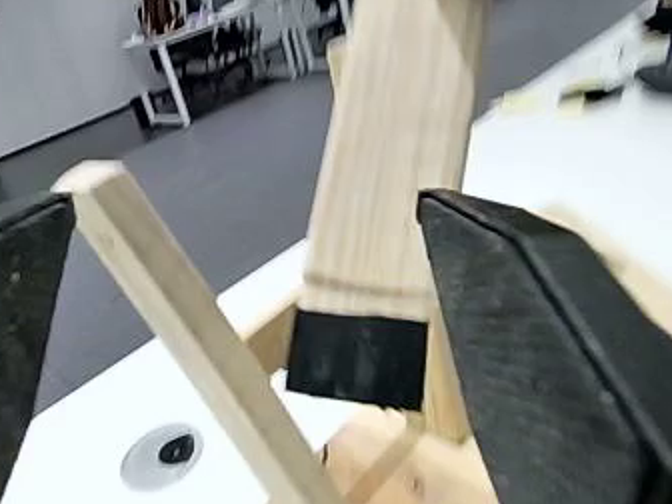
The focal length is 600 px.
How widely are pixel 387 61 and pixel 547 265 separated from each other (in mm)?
75

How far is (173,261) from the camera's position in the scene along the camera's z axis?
0.639 ft

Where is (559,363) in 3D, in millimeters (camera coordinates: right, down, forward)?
(23, 11, 65)

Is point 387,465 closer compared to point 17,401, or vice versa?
point 17,401

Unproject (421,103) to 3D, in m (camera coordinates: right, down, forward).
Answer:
(0.018, -0.032, 0.128)

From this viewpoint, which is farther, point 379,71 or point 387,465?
point 387,465

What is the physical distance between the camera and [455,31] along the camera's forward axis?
0.425 ft

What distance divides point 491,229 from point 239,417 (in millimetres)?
168

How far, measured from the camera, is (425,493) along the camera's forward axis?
0.991 feet

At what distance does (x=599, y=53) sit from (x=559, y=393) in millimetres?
1026

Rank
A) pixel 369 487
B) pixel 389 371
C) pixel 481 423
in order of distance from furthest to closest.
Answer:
pixel 369 487
pixel 389 371
pixel 481 423

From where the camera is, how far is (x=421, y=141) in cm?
12.7

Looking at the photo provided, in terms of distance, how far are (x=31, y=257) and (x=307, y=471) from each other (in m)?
0.19

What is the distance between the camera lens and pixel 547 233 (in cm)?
7.6

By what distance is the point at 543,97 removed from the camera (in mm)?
861

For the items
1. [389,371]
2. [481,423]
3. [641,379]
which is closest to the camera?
[641,379]

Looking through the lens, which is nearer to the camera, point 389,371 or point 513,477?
point 513,477

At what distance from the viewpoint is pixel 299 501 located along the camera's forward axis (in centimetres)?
24.9

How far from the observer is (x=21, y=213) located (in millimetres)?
79

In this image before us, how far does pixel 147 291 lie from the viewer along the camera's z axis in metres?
0.19

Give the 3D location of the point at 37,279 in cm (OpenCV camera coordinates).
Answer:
(-4.2, 0.4, 8.2)

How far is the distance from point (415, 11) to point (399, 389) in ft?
0.26
